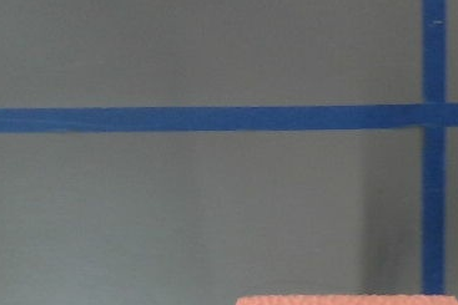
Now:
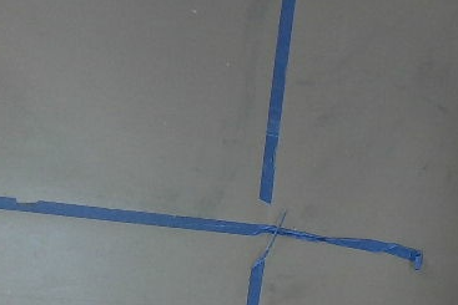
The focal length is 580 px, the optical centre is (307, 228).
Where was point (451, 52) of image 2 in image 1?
out of view
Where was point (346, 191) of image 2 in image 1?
out of view
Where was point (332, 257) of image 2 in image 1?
out of view
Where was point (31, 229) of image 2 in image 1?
out of view
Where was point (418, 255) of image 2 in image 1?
out of view
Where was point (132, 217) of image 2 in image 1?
out of view
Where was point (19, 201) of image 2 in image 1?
out of view
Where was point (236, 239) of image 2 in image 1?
out of view
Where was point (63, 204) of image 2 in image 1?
out of view
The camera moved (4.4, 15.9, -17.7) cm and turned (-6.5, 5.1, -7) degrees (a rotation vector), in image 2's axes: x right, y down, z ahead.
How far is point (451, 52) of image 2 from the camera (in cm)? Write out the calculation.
Match in image 1: out of view, so can't triangulate
Estimated depth: about 44.7 cm
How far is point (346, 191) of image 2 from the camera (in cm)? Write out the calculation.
Match in image 1: out of view, so can't triangulate
Estimated depth: about 46.5 cm
